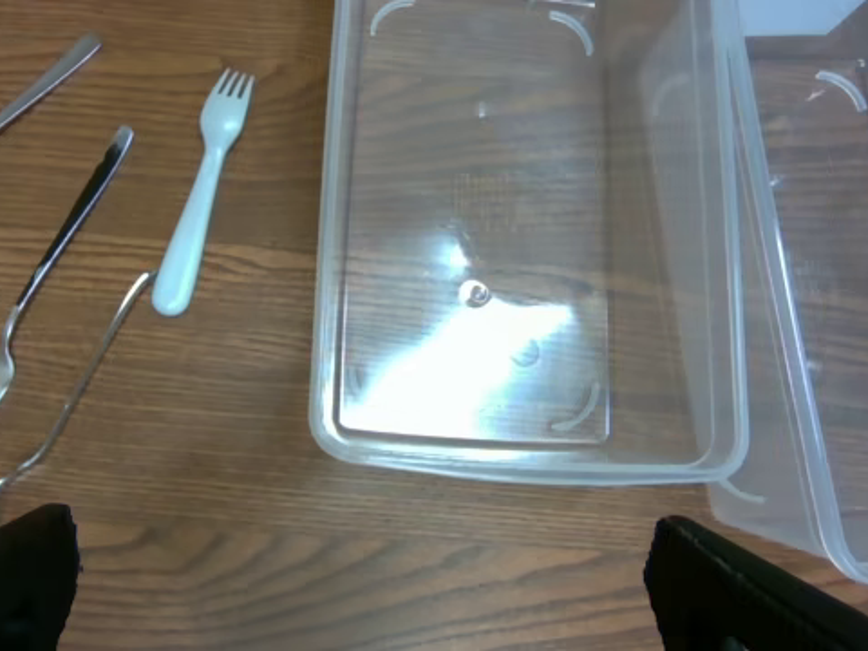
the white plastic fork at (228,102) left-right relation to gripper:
Left
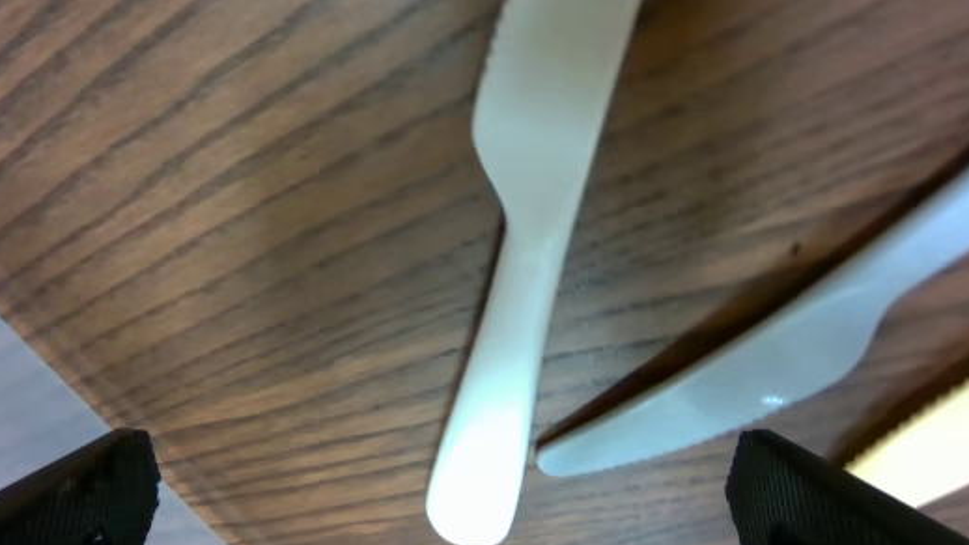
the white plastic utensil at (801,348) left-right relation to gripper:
Right
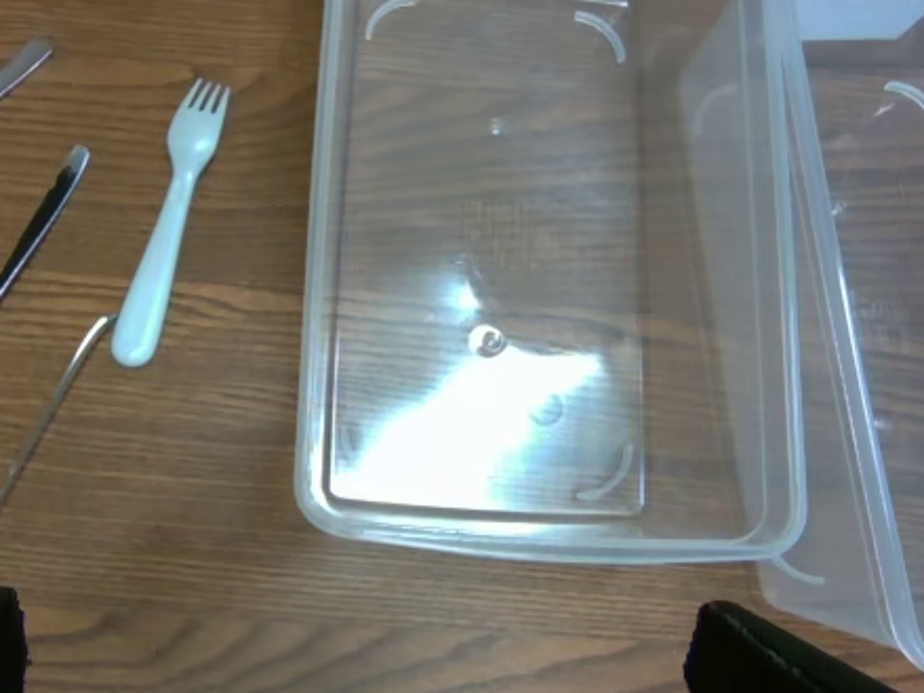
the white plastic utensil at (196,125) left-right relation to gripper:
Left
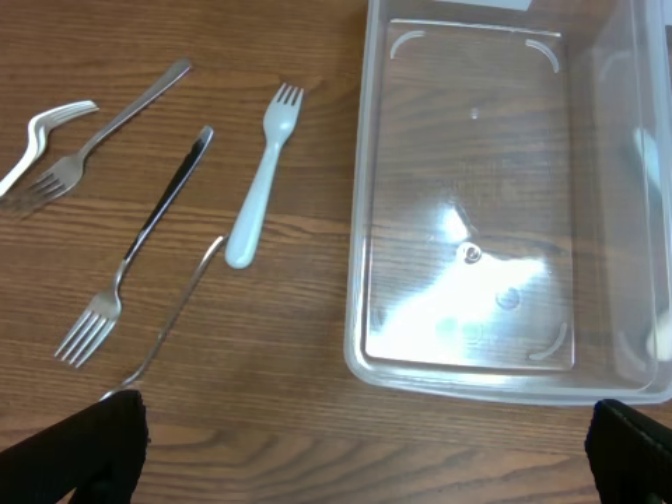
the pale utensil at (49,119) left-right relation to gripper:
Left
